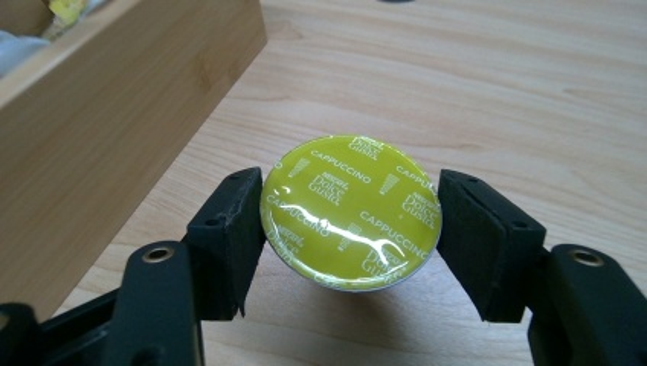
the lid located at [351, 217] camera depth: 8.2 cm.
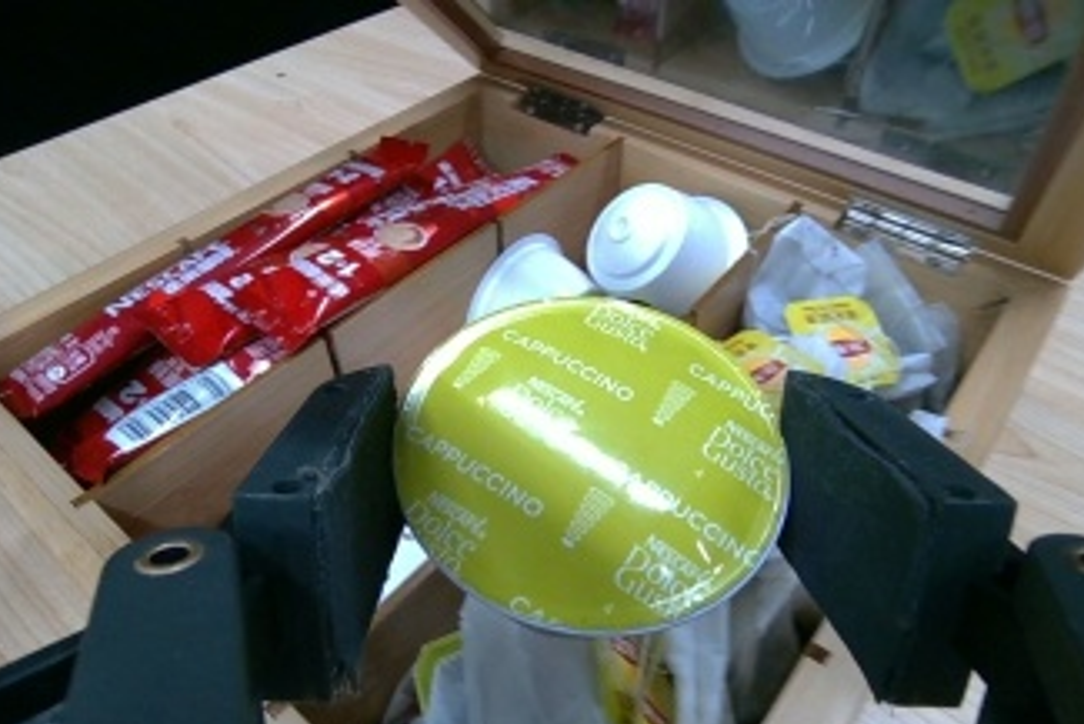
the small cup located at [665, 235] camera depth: 22.2 cm.
